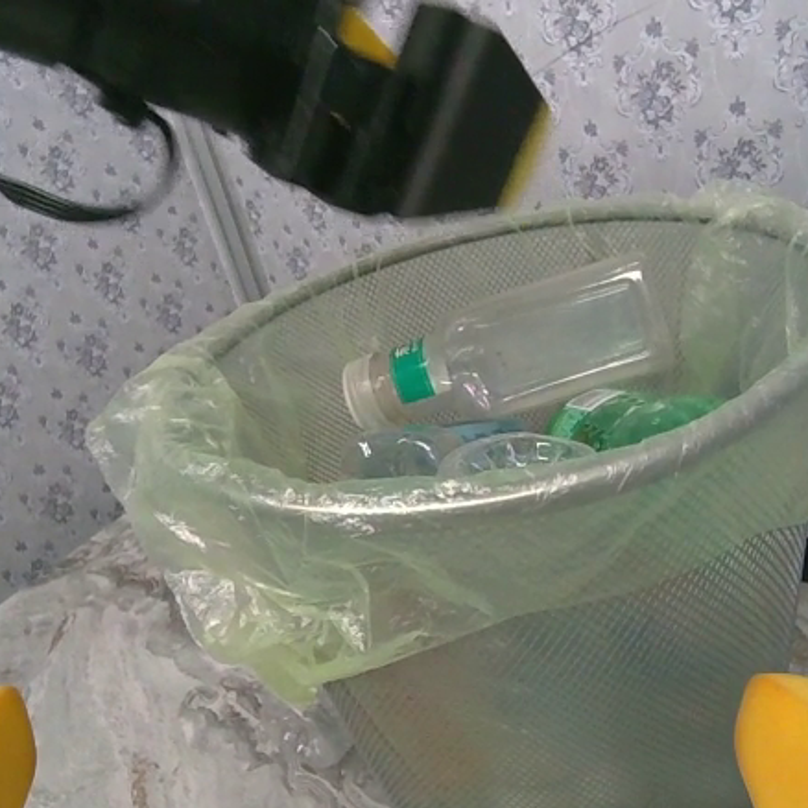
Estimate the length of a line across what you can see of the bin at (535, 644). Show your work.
Real size ≈ 23.3 cm
Opposite edges: (141, 537), (803, 537)
Size in the image = 803 − 141 = 662 px
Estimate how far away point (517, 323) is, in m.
0.337
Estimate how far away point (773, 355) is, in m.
0.288
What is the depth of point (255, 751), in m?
0.487
